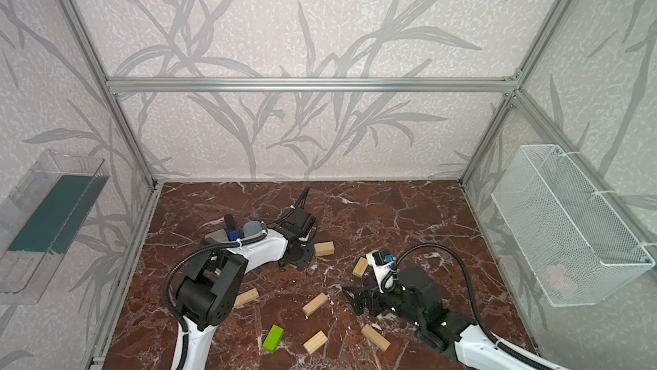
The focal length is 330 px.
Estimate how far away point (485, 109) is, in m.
1.057
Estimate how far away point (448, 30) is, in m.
0.878
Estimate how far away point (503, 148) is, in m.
1.071
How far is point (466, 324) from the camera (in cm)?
60.1
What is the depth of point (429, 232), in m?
1.099
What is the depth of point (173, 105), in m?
1.036
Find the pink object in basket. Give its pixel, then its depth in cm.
(556, 276), 76.7 cm
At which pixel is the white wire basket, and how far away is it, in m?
(565, 252), 0.803 m
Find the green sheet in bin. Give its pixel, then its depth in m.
(57, 218), 0.651 m
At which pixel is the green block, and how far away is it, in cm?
(274, 336), 85.4 cm
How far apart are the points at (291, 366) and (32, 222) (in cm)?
67.2
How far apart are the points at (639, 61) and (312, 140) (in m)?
0.797
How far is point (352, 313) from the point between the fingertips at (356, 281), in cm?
12.9
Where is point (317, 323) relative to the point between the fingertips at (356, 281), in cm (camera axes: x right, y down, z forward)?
-9.4, 12.6, 6.1
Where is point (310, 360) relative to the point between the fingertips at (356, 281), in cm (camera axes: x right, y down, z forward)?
-11.7, 20.1, 0.1
